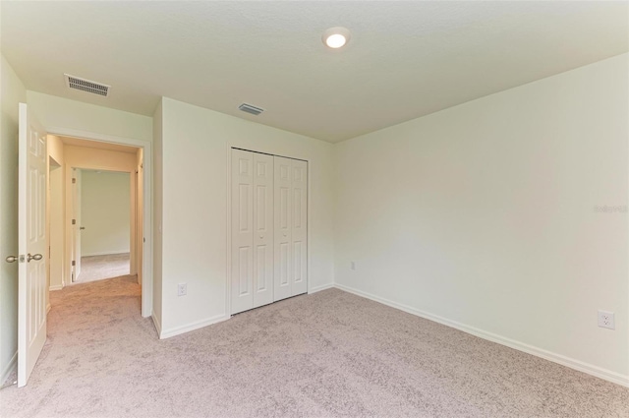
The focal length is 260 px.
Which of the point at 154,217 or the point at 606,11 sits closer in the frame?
the point at 606,11

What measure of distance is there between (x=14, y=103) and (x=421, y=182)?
3.87m

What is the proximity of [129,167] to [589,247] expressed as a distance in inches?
243

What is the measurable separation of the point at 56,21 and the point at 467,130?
3323 mm

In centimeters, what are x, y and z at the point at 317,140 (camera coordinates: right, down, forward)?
(5, -109, 404)

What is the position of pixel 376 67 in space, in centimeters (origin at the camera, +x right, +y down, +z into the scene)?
(48, -110, 198)

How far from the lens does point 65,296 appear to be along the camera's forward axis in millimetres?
3672

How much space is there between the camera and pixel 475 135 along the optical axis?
2.59 m

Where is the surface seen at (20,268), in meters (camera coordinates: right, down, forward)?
(-2.07, 0.41, 1.79)

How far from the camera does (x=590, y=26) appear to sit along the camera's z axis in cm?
157

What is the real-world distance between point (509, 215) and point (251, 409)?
2.62 meters

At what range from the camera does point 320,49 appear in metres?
1.77

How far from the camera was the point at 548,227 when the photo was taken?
2.16 meters

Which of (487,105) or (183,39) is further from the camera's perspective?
(487,105)

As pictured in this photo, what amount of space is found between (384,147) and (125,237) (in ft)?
25.9

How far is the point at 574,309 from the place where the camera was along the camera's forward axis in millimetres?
2039

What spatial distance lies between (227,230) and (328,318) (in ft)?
5.12

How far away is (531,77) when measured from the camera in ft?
7.03

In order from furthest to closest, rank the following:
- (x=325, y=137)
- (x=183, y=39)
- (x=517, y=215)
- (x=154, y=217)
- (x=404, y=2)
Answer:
(x=325, y=137) → (x=154, y=217) → (x=517, y=215) → (x=183, y=39) → (x=404, y=2)

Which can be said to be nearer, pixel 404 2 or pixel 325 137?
pixel 404 2

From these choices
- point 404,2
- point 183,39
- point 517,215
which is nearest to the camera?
point 404,2

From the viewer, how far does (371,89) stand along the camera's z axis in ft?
7.72

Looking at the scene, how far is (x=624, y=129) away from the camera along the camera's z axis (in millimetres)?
1857
